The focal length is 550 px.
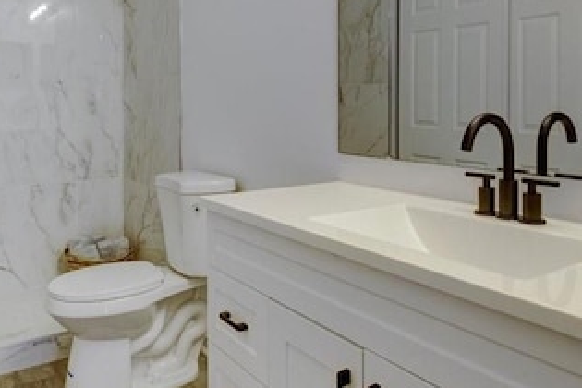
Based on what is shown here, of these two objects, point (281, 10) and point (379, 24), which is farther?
point (281, 10)

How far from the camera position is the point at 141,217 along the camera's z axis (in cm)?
315

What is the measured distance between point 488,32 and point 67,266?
269cm

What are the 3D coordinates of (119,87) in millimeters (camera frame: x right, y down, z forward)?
(-1064, -665, 3315)

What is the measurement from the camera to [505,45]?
1.24 meters

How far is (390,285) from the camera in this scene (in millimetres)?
918

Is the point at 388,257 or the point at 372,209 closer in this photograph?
the point at 388,257

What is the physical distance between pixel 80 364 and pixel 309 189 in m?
1.21

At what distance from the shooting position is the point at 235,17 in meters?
2.15

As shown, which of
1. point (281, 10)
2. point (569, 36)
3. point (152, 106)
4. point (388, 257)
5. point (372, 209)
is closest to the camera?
point (388, 257)

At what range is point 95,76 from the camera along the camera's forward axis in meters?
3.23

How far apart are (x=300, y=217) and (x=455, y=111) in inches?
20.1

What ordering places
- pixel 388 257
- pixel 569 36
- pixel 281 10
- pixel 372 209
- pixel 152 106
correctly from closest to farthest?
1. pixel 388 257
2. pixel 569 36
3. pixel 372 209
4. pixel 281 10
5. pixel 152 106

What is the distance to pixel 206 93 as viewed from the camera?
2389 millimetres

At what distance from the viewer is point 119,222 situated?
3.43 metres

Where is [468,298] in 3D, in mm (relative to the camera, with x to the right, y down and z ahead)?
(242, 138, 776)

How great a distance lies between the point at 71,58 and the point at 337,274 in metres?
2.70

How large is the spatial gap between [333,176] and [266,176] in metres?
0.36

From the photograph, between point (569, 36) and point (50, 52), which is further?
point (50, 52)

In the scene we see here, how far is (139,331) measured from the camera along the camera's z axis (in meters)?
2.25

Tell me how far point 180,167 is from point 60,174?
3.23ft

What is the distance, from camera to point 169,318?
2.40 metres

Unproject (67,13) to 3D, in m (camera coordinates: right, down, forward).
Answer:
(-1.32, -1.06, 3.09)
